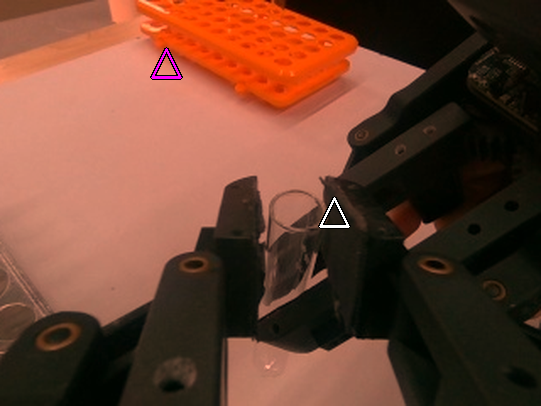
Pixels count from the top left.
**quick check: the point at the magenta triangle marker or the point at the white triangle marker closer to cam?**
The point at the white triangle marker.

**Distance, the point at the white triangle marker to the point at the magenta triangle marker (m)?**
0.391 meters.

